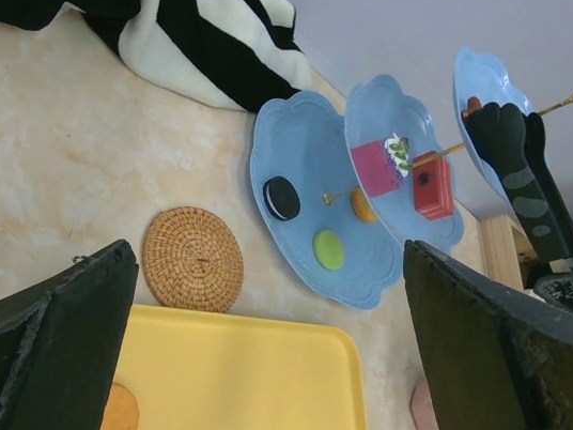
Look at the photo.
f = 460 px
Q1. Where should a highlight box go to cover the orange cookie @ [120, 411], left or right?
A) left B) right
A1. A

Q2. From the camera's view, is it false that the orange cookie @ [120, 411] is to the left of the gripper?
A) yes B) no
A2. B

